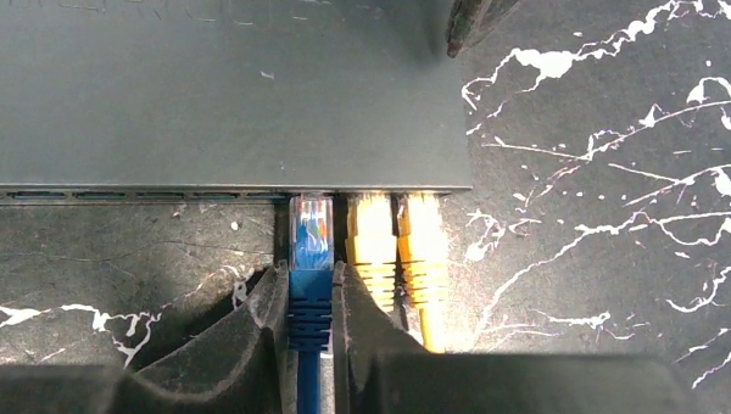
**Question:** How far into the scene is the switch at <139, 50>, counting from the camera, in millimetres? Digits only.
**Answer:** 130

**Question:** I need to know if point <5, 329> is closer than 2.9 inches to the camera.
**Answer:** no

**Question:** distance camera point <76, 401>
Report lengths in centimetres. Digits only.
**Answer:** 3.1

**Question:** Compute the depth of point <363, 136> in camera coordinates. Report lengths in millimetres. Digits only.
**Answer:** 148

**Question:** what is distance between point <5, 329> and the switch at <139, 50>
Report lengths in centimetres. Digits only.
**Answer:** 7.9

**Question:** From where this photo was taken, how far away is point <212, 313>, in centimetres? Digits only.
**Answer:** 14.9

